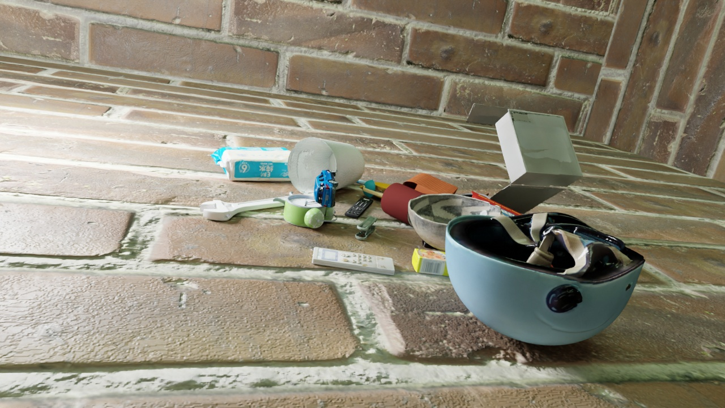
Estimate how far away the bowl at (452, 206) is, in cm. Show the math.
Edges: (408, 214), (501, 214)
Physical span ~ 17.0 cm
Apparent span = 501 - 408 = 93 px
Focal length ~ 520 px
Distance from the camera = focal length * physical span / apparent span = 520 * 17.0 / 93 = 95.1 cm
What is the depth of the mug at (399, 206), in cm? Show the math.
Edges: (391, 184), (409, 224)
Physical span ~ 9.5 cm
Apparent span = sqrt((409 - 391)**2 + (224 - 184)**2) = 44 px
Distance from the camera = focal length * physical span / apparent span = 520 * 9.5 / 44 = 112.3 cm
